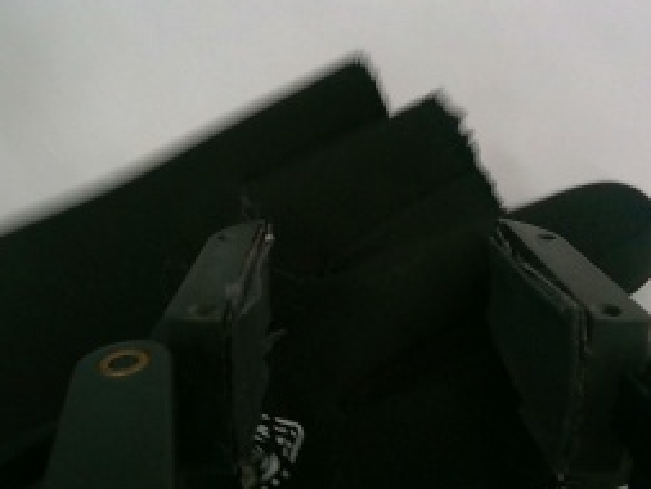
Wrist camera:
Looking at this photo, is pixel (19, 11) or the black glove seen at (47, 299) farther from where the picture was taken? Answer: pixel (19, 11)
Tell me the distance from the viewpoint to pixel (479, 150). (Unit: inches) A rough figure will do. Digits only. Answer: 6
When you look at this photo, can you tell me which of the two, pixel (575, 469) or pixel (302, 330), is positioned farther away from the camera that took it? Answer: pixel (302, 330)
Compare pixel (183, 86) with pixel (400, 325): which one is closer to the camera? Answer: pixel (400, 325)
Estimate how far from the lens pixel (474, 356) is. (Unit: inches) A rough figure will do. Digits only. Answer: 4
